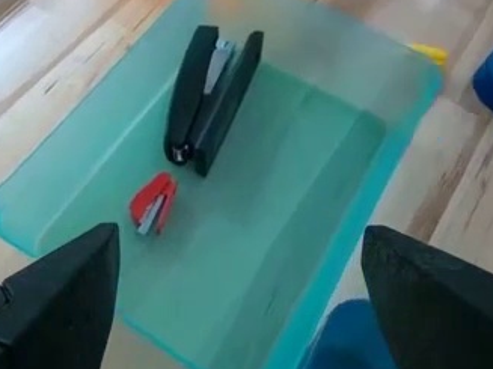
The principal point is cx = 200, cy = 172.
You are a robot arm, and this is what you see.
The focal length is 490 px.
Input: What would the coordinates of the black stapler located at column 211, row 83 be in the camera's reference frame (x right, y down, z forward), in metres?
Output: (0.009, -0.066, 0.367)
